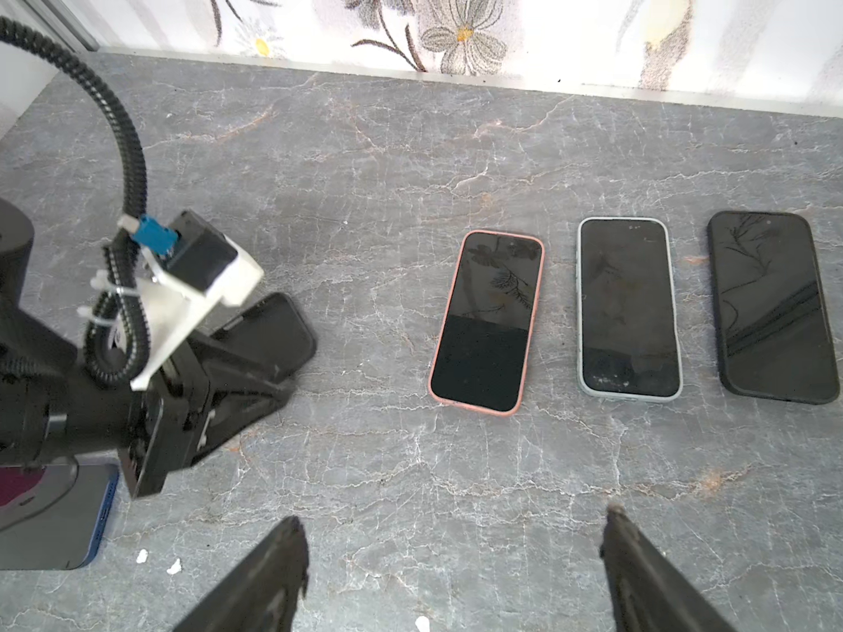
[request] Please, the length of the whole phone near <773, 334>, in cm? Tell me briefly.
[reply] Best guess, 15 cm.
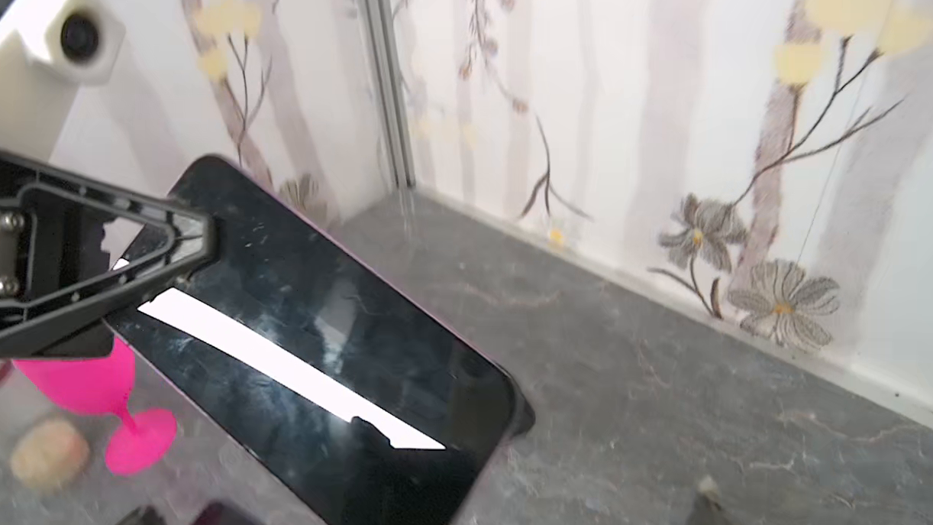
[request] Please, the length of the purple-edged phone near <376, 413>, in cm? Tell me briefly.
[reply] Best guess, 12 cm.
